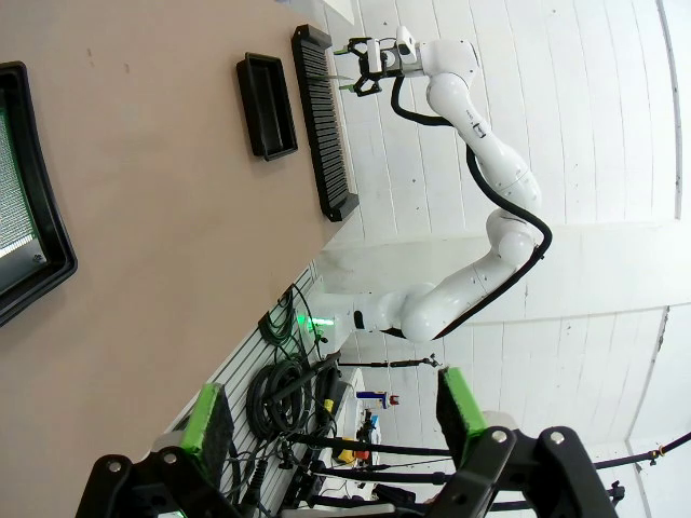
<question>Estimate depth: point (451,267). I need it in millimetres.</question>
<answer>About 2094 millimetres.</answer>
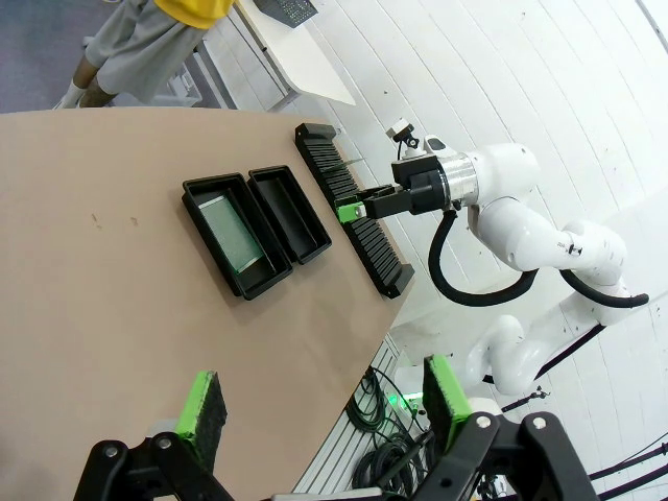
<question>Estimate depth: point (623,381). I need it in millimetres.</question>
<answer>About 1736 millimetres.</answer>
